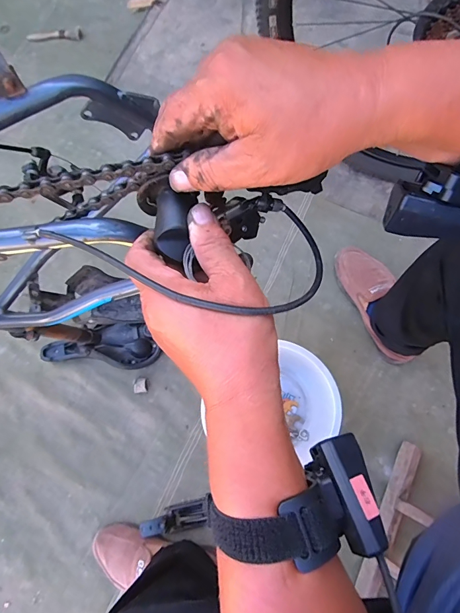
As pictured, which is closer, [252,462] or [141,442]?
[252,462]

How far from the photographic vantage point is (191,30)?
1.00 m

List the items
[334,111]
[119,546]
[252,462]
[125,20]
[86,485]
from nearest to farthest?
[334,111]
[252,462]
[119,546]
[86,485]
[125,20]

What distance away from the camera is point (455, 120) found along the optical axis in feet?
0.62

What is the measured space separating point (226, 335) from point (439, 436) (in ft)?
2.28

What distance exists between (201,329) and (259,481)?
0.09 metres

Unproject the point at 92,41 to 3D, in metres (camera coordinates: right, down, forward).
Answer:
(-0.369, -0.713, 1.005)

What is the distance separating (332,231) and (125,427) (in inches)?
23.75

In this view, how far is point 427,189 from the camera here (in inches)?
8.93

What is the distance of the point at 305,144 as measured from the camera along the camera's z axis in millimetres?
193

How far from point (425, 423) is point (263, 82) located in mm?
745

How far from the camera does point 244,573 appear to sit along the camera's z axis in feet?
0.65

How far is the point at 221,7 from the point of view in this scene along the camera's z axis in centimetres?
101.0

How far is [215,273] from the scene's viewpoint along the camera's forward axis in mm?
232

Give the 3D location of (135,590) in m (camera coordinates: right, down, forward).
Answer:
(-0.108, 0.327, 0.429)

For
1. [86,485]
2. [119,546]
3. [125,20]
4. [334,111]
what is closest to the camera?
[334,111]

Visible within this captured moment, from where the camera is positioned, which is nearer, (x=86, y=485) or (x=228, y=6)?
(x=86, y=485)

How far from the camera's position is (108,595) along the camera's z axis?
0.71 meters

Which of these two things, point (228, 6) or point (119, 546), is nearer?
point (119, 546)

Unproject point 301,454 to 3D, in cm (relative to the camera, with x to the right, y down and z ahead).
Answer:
(14.0, 29.3, 73.6)

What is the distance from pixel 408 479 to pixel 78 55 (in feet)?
4.17

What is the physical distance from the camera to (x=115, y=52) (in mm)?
1005

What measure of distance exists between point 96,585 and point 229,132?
2.759 ft
